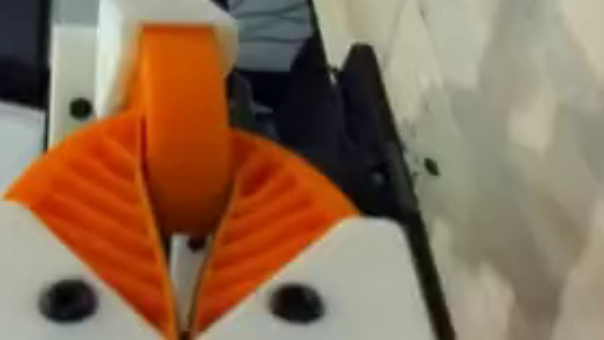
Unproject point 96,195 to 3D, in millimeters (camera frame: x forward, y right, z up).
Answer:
(163, -43, -6)

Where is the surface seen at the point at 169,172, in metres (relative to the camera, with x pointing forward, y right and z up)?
(0.174, -0.029, -0.001)

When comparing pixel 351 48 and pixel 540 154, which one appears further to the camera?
pixel 351 48

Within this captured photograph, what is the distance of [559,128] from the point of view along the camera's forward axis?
32.8 centimetres

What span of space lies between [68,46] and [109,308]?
5.81 inches

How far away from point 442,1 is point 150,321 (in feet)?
1.04

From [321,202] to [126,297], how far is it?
0.05 metres

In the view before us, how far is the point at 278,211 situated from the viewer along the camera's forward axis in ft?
0.56

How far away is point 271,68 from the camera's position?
9.376 ft

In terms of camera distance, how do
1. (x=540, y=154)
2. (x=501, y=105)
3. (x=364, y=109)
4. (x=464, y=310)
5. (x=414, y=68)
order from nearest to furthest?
(x=540, y=154), (x=501, y=105), (x=464, y=310), (x=414, y=68), (x=364, y=109)

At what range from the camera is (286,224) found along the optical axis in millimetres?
169

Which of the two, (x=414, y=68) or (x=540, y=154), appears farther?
(x=414, y=68)

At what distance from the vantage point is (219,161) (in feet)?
0.58

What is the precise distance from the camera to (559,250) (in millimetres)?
331

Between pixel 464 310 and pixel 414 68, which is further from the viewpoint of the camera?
pixel 414 68

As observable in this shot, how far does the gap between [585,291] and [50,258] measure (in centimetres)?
22.7

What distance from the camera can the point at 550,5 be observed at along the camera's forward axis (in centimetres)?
33.2

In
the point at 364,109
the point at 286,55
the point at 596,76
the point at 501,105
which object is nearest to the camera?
the point at 596,76

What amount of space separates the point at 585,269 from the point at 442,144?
4.69 inches

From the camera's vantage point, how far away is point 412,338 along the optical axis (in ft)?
0.47

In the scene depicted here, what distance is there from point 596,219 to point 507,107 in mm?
71

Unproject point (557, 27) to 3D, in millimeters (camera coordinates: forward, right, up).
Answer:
(329, 98, 57)

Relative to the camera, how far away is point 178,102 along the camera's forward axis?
178 mm
